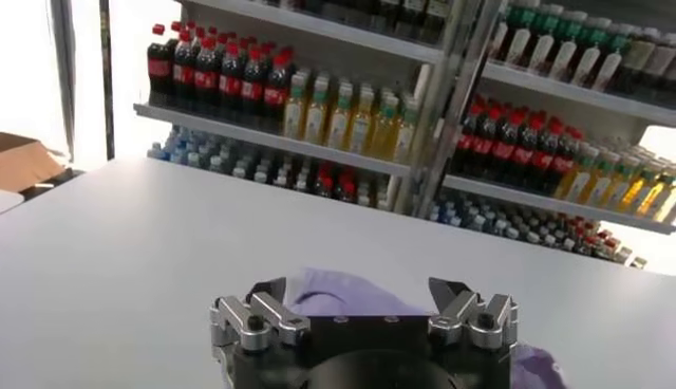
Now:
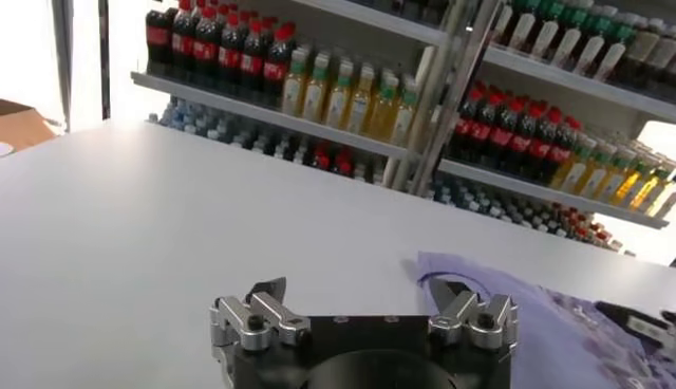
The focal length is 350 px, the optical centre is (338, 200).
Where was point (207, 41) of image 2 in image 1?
[208, 70]
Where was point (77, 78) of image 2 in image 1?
[80, 109]
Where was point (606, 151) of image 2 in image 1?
[610, 159]
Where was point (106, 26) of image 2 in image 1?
[109, 59]
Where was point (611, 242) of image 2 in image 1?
[619, 249]
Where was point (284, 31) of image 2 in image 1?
[283, 56]
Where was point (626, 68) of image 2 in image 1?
[624, 77]
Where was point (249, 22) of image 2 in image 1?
[248, 49]
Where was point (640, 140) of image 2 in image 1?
[642, 145]
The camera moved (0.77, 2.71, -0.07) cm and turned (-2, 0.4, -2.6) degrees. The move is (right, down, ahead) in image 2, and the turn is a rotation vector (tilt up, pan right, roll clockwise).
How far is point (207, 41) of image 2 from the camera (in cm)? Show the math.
In image 1: (208, 70)
Lens distortion: small
With the camera's turn undone = (208, 70) rotated by (2, -0.4, 2.6) degrees = (210, 50)
Parallax in y = 50 - 41 = 9 px, too small to triangulate
Estimated depth ~ 102.3 cm
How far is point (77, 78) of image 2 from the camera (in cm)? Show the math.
In image 1: (80, 109)
Lens distortion: small
With the camera's turn undone = (80, 109) rotated by (2, -0.4, 2.6) degrees = (78, 83)
Parallax in y = 83 - 78 = 5 px, too small to triangulate
Estimated depth ~ 171.9 cm
